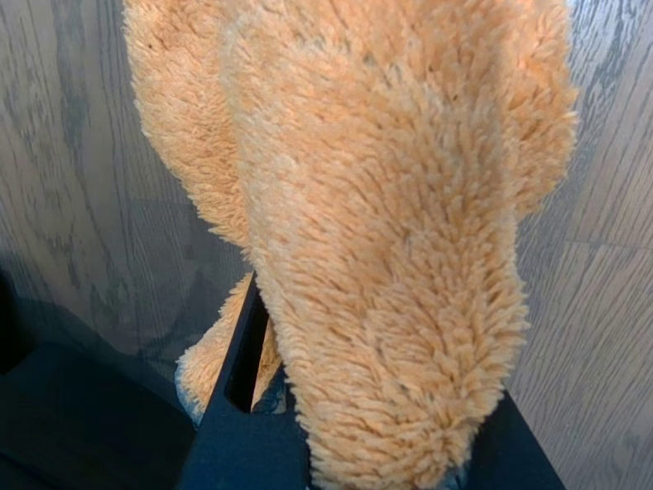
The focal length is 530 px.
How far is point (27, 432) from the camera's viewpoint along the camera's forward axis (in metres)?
0.36

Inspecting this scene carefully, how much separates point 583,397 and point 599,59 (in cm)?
31.9

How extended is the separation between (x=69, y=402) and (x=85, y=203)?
0.18m

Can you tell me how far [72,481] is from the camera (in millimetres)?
358

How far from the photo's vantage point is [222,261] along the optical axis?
1.552 feet

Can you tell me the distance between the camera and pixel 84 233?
468 millimetres

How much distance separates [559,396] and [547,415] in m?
0.03

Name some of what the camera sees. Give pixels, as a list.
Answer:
- fluffy mustard-tan cloth (379,216)

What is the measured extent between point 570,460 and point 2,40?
2.164 feet

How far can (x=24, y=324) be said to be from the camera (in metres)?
0.51

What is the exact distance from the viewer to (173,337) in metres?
0.51

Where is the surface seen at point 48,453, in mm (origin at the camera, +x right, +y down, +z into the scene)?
(-200, 149, 361)

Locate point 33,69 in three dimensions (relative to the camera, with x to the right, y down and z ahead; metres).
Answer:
(-0.231, -0.137, 0.407)

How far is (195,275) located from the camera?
48.0 centimetres

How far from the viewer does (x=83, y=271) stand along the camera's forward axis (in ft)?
1.59

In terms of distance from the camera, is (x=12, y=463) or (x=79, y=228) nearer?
(x=12, y=463)

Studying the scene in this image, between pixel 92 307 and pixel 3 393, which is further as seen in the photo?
pixel 92 307

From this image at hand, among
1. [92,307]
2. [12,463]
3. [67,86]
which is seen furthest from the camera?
[92,307]
